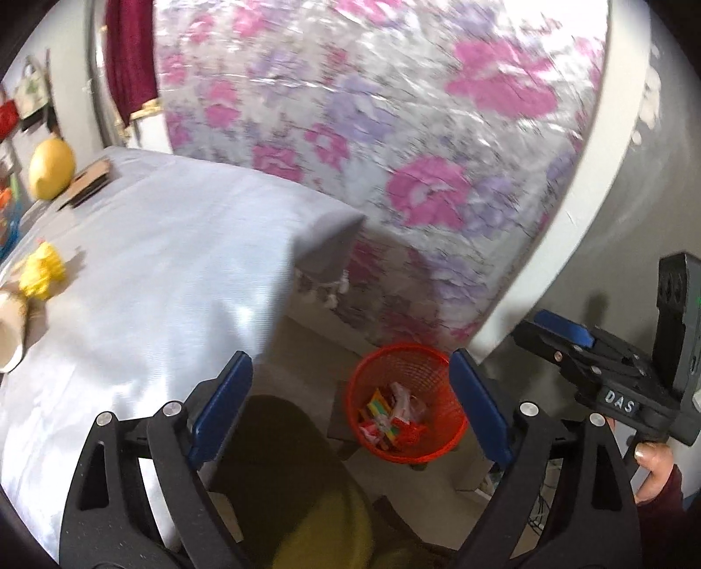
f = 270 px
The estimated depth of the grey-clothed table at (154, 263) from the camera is 6.0 in.
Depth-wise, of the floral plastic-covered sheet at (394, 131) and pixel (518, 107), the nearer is pixel (518, 107).
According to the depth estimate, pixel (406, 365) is 19.1 in from the camera.
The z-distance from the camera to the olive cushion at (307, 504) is 7.3 in.
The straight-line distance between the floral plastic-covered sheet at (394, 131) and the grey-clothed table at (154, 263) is 10.8 in.
